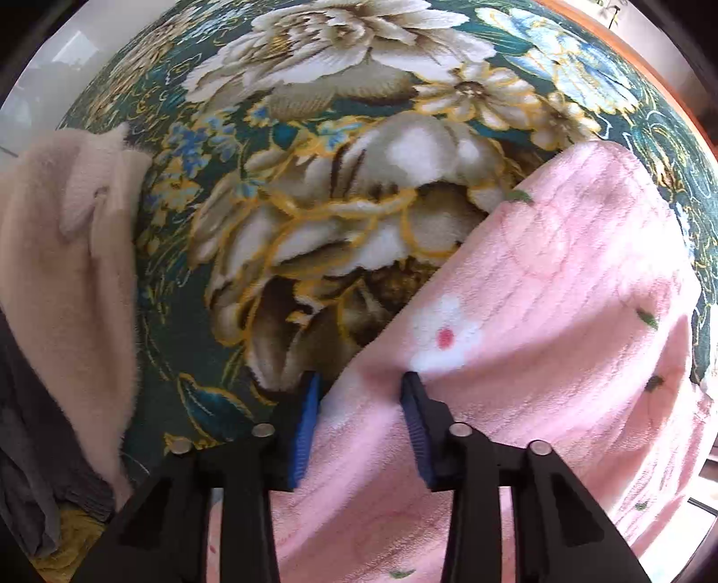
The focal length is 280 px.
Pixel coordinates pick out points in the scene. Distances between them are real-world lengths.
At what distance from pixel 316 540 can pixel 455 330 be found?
0.433 feet

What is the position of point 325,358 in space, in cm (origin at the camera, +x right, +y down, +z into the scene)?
(-1.5, 2.4, 12.9)

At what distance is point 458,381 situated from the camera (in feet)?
0.356

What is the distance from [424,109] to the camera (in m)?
0.135

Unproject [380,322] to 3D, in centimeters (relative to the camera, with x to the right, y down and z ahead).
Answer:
(1.1, 0.6, 12.7)

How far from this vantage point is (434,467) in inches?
2.53

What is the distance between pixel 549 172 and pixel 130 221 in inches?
10.69

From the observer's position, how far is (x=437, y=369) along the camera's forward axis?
10.9 centimetres

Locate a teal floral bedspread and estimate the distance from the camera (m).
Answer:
(313, 189), 0.137 m

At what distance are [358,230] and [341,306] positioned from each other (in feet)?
0.127

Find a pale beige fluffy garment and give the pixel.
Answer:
[59,269]

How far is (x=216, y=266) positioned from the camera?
14.2 cm

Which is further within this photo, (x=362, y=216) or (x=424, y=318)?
(x=362, y=216)

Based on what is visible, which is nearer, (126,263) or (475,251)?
(475,251)

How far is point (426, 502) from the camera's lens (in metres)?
0.103

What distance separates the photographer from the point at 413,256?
12.7cm

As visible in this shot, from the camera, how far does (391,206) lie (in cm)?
13.1

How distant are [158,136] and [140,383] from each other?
8.48 inches

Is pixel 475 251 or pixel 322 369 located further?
pixel 322 369
